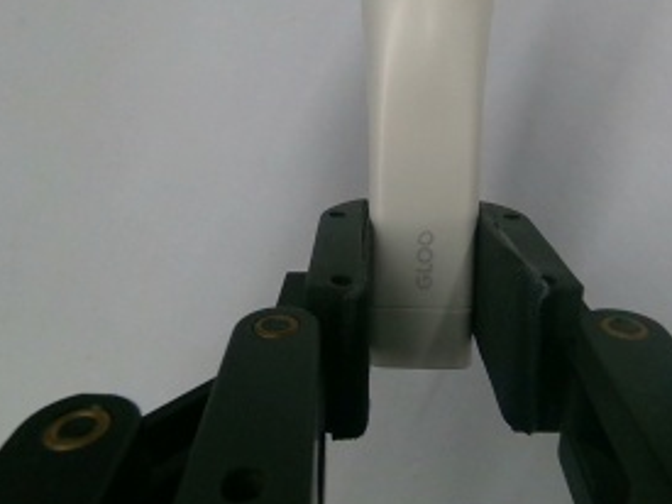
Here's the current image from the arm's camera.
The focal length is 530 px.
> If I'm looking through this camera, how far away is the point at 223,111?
Approx. 17.2 cm
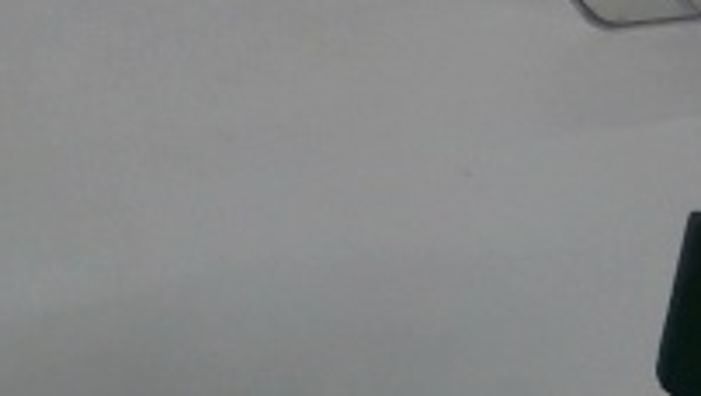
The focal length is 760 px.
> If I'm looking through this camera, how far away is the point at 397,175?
Approx. 20.9 cm
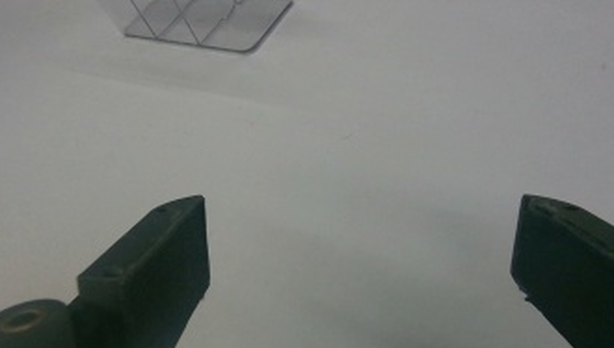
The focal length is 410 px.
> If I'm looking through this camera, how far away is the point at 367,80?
Approx. 21.6 cm
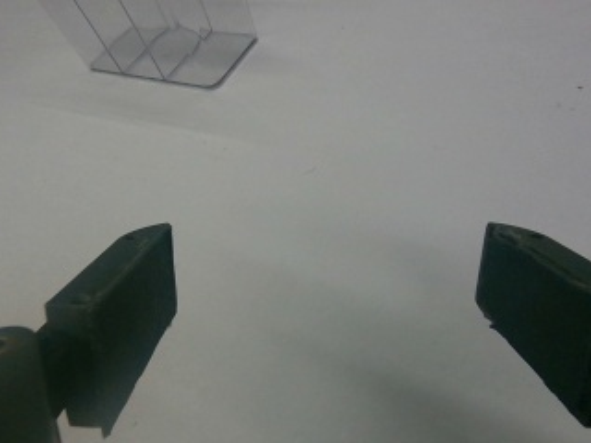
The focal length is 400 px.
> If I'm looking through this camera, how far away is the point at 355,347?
Approx. 14.5 cm
